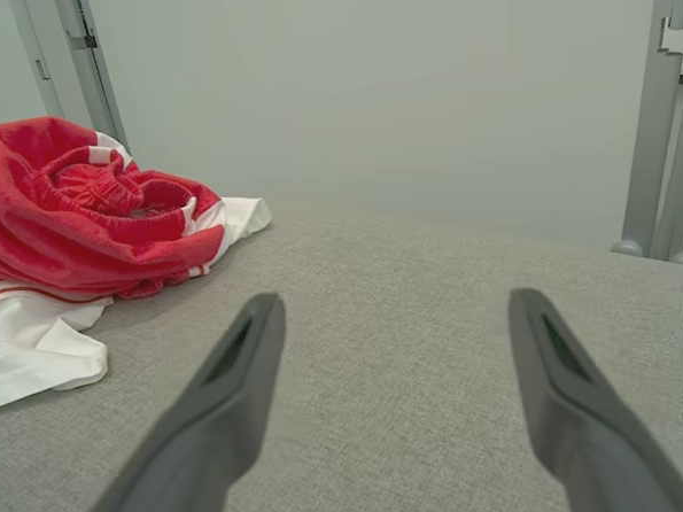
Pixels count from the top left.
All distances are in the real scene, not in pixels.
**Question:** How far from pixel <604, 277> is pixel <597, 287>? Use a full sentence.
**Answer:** Taking depth into account, pixel <597, 287> and pixel <604, 277> are 1.7 cm apart.

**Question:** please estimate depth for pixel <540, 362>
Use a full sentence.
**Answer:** From where the picture was taken, pixel <540, 362> is about 8.9 cm away.

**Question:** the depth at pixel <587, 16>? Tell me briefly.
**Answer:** Along the camera's viewing axis, pixel <587, 16> is 63.1 cm out.

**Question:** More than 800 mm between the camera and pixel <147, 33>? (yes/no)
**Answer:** yes

